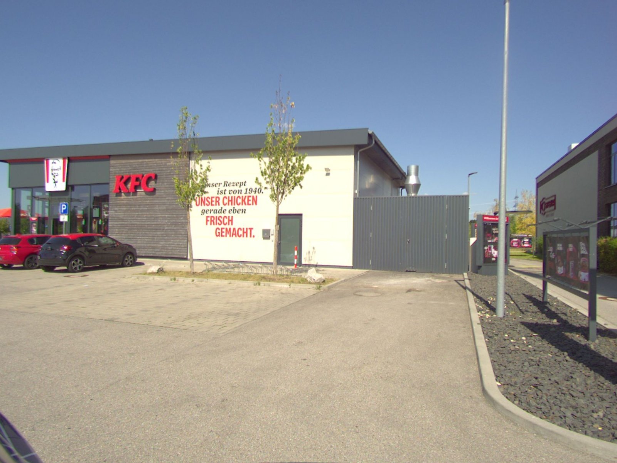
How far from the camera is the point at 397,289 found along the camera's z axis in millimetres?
10668

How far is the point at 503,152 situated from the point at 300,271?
958 centimetres

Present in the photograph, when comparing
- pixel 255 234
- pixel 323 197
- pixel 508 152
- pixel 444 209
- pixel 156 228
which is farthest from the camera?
pixel 156 228

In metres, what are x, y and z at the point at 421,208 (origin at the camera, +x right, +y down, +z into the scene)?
(4.53, -0.88, 15.45)

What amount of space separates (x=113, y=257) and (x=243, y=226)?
5748 mm

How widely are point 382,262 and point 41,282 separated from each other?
12.2m

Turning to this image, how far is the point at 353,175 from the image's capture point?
16.4m

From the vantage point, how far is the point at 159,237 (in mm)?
20094

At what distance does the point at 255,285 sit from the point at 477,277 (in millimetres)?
7687

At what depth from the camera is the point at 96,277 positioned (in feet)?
43.9

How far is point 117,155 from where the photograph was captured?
21.2 metres

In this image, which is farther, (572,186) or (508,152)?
(572,186)

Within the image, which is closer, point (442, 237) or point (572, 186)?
point (442, 237)

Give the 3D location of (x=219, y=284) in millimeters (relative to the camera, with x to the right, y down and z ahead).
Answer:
(-2638, 1535, 11443)

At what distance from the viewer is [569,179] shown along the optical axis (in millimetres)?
25792

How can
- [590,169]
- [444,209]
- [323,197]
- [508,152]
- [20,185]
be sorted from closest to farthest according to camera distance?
[508,152]
[444,209]
[323,197]
[590,169]
[20,185]

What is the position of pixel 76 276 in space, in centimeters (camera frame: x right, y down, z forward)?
(-833, 157, 1369)

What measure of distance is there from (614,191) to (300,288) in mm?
17015

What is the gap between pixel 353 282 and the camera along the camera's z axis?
39.5 feet

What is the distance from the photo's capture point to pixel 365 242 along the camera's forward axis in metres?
16.2

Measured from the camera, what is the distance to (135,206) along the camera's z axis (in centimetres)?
2058

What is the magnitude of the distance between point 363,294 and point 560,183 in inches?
1005
